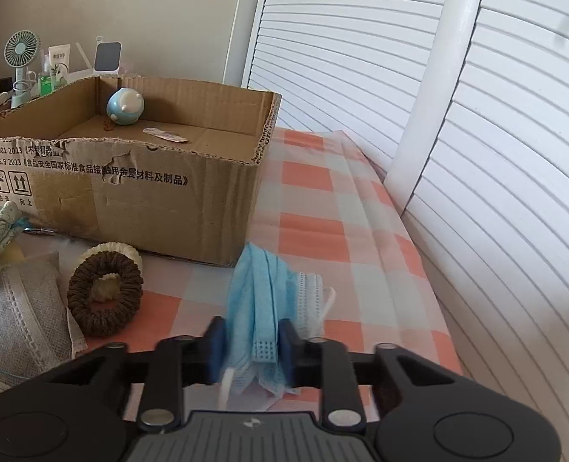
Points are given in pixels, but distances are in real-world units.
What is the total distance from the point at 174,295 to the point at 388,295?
146mm

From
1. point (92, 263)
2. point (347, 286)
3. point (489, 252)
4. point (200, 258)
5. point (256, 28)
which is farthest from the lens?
point (256, 28)

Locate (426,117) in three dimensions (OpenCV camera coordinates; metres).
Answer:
(0.166, -0.133, 0.326)

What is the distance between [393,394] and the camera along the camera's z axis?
72 millimetres

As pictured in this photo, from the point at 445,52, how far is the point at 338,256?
265 millimetres

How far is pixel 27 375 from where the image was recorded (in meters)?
0.097

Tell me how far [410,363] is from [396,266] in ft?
0.548

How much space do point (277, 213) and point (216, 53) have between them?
0.853m

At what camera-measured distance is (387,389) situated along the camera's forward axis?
7.7 centimetres

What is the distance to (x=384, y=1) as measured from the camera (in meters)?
0.388

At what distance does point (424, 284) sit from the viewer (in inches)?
9.30

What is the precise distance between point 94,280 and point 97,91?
32.5 cm

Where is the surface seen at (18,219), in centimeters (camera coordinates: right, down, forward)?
(-17.2, -1.1, 15.4)

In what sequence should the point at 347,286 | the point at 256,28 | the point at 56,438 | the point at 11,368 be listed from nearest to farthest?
the point at 56,438
the point at 11,368
the point at 347,286
the point at 256,28

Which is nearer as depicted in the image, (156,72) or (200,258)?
(200,258)

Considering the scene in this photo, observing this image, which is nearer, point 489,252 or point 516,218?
point 516,218

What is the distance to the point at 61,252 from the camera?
0.179 metres

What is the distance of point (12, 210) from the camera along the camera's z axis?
0.150 meters

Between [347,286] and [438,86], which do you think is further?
[438,86]

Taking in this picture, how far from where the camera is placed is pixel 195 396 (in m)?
0.130

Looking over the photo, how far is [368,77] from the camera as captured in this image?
45.9 centimetres

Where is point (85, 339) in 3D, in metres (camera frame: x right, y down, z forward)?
(-0.100, 0.054, 0.131)

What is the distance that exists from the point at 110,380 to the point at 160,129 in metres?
0.346
